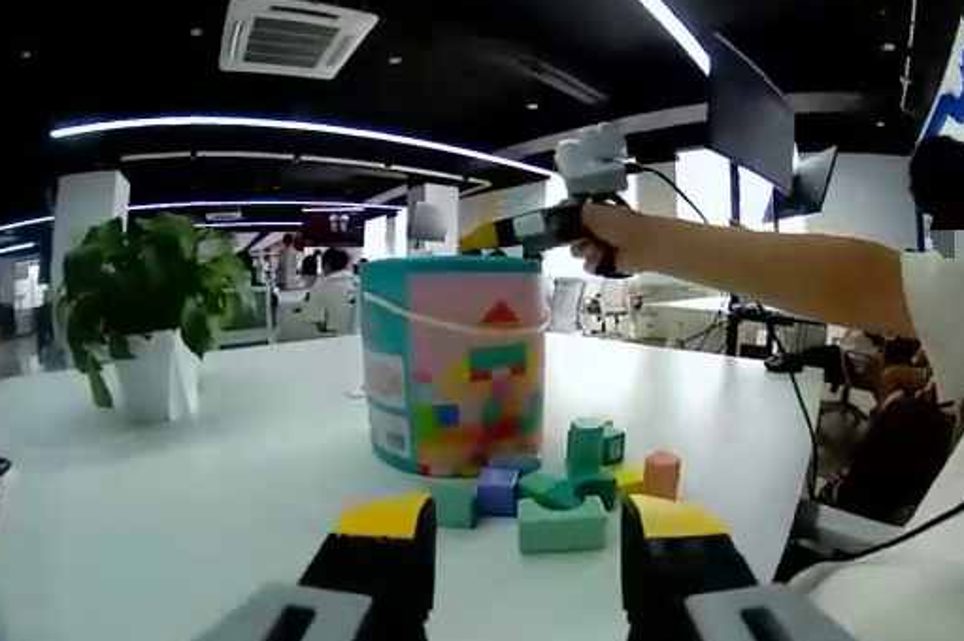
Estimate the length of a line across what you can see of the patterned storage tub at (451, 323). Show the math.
Real size ≈ 17.0 cm
Opposite edges: (365, 366), (542, 366)
Size in the image = 542 − 365 = 177 px
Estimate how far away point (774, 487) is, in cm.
29.6
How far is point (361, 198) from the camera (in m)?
6.047
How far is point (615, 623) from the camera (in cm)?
17.5
